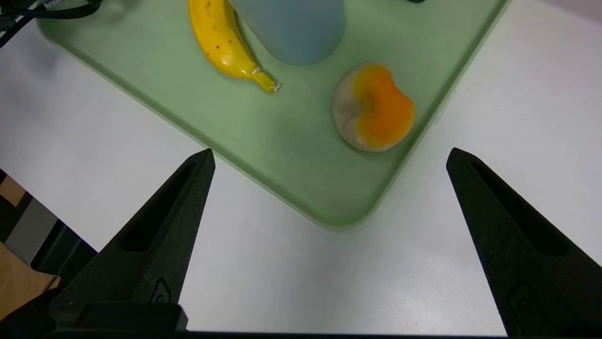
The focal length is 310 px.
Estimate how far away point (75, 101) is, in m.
0.297
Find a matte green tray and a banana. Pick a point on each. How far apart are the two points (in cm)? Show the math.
Matte green tray: pixel (270, 133), depth ≈ 25.3 cm
Banana: pixel (224, 48), depth ≈ 23.5 cm
Difference across the image ≈ 7.2 cm
Depth difference = 25.3 - 23.5 = 1.8 cm
Total distance = √(difference across the image² + depth difference²) = √(7.2² + 1.8²) = 7.4 cm
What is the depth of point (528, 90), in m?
0.219
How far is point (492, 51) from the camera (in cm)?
22.5
